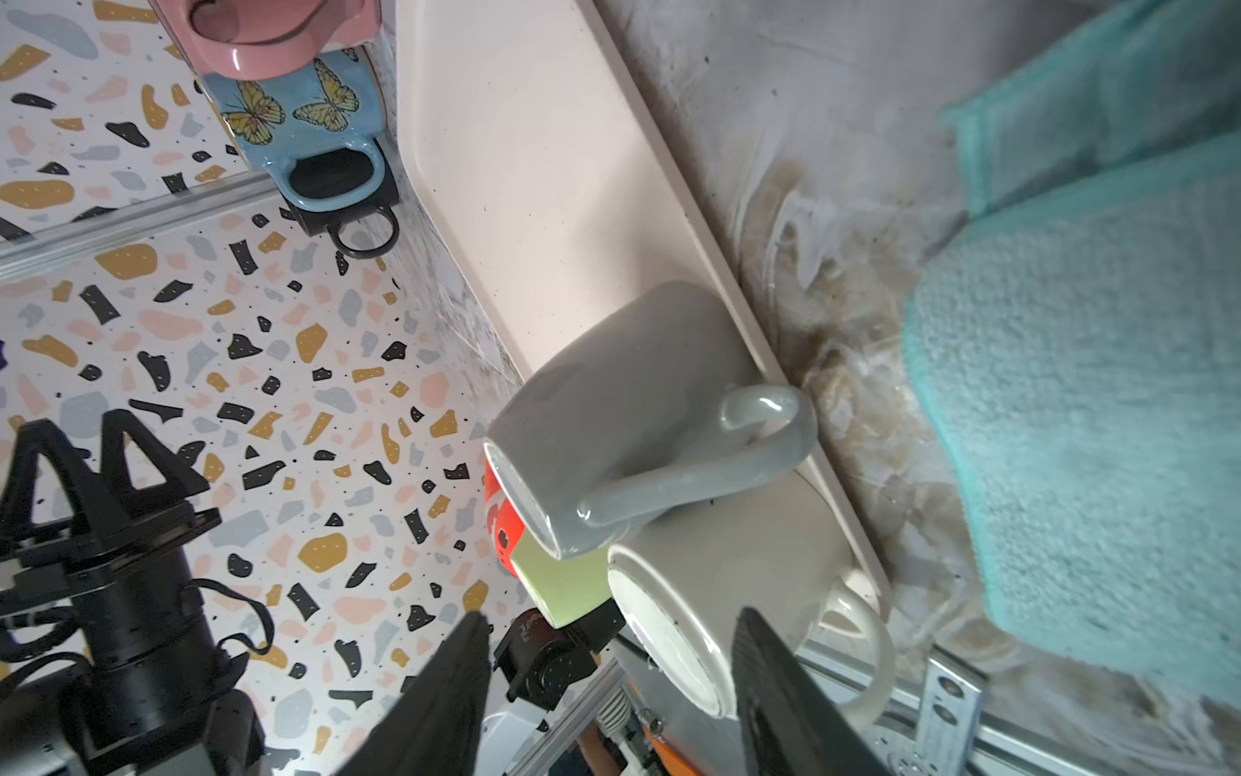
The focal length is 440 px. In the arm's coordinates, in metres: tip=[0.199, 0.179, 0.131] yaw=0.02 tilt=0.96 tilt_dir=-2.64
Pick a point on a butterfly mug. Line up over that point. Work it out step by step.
Butterfly mug: pixel (312, 111)
Spot straight below the gripper: (882, 370)
Gap right in the image: about -0.421 m
Gap up in the image: about -0.025 m, ignoring height (the point only appears above the landing spot because of the viewpoint)
Image right, in the arm's axes = (cos(yaw), sin(yaw)) = (cos(0.02), sin(0.02)) = (1.000, 0.020)
Image up, in the arm's axes = (-sin(yaw), cos(yaw)) = (-0.020, 1.000)
Move = gap right * image right + gap up * image up = -0.421 * (1.000, 0.020) + (-0.025) * (-0.020, 1.000) = (-0.420, -0.033) m
Target = tip + move = (0.199, 0.179) + (-0.420, -0.033) = (-0.221, 0.146) m
Distance to move = sqrt((-0.420)^2 + (-0.033)^2) = 0.421 m
Lined up to begin with (within 0.02 m)? 0.421 >= 0.02, so no
